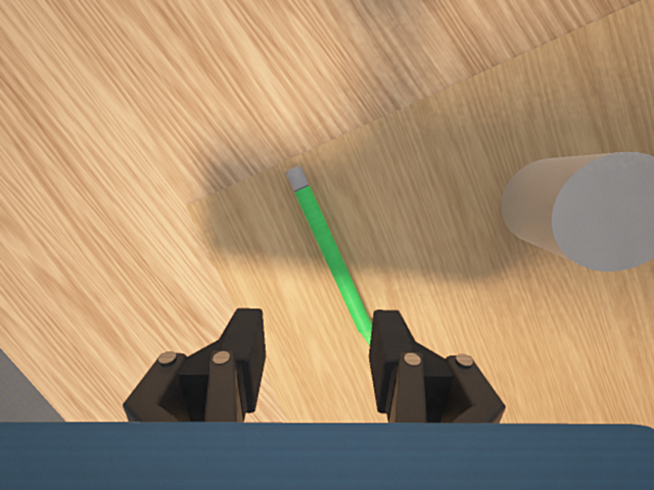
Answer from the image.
**What is the distance between the cylinder at (586, 208) and the pen at (330, 251), measured point to point? Use a full sentence.**
The cylinder at (586, 208) and the pen at (330, 251) are 110 mm apart.

**How far off is the surface at (17, 379) from whoever took this picture? Use a full sentence.**
The range from the camera to the surface at (17, 379) is 1146 mm.

**what depth is the cylinder at (586, 208) at
Use a full sentence.**
The distance between the lens and the cylinder at (586, 208) is 120 mm.

**Which object, the pen at (330, 251) or the surface at (525, 221), has more distance to the camera? Use a full sentence.**
Of the pen at (330, 251) and the surface at (525, 221), the one sitting further away is the pen at (330, 251).

